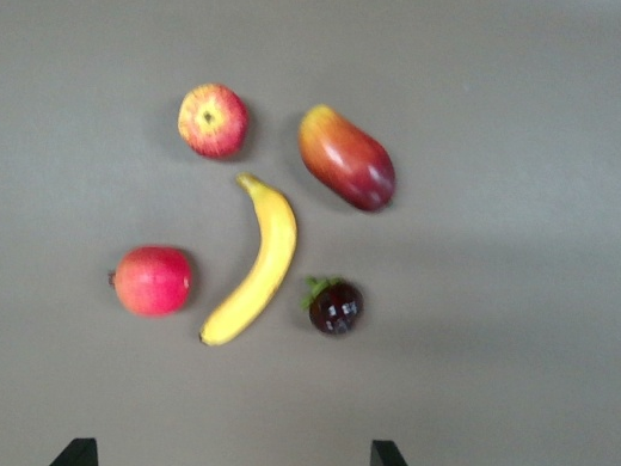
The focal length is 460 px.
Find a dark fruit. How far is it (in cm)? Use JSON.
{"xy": [334, 301], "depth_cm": 48.0}
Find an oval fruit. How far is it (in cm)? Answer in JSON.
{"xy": [343, 155], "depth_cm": 44.8}
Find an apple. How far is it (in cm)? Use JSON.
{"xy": [213, 123], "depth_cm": 44.2}
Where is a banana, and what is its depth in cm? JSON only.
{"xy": [247, 301], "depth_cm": 49.5}
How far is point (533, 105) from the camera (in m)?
0.481
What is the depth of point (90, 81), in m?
0.500
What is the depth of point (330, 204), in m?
0.511
